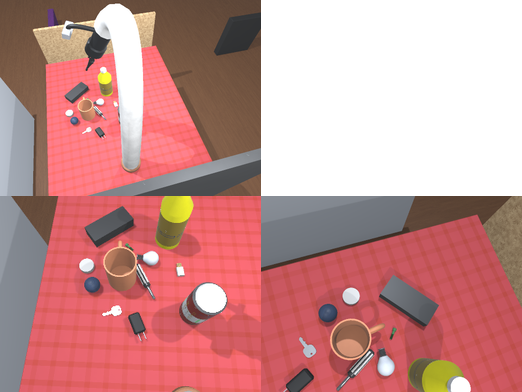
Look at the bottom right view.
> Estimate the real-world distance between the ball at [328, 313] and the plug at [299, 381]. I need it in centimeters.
14.3 centimeters
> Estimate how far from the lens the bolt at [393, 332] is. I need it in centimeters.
50.0 centimeters
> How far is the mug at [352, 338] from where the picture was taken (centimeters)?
48.7 centimeters
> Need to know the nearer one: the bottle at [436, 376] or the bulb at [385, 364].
the bottle
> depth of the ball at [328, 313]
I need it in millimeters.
458 millimeters
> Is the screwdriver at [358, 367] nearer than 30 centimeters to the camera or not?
no
